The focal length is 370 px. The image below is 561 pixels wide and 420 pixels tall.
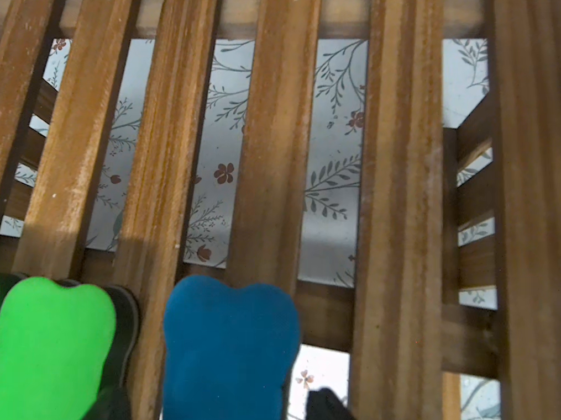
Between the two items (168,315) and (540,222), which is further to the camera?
(540,222)

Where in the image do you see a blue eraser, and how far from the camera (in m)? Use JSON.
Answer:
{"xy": [227, 358], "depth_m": 0.091}

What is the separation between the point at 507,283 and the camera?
0.391ft

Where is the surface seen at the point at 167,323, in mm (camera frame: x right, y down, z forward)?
(-31, 28, 96)

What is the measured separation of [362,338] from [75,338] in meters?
0.084

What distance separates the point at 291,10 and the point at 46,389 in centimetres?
14.5

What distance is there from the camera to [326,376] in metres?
0.256

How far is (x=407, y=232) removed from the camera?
12.3 centimetres

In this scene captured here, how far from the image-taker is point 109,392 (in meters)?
0.086

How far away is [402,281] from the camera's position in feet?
0.392

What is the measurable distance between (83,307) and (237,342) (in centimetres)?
4.9

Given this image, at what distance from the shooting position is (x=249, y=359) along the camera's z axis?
0.300 ft

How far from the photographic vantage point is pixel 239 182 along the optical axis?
0.129m

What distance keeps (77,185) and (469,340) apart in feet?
0.466

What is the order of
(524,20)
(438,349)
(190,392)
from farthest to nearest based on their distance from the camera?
(524,20), (438,349), (190,392)

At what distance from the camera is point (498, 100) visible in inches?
5.19

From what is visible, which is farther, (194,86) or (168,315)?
(194,86)

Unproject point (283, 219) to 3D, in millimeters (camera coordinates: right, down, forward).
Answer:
(0, 3, 125)
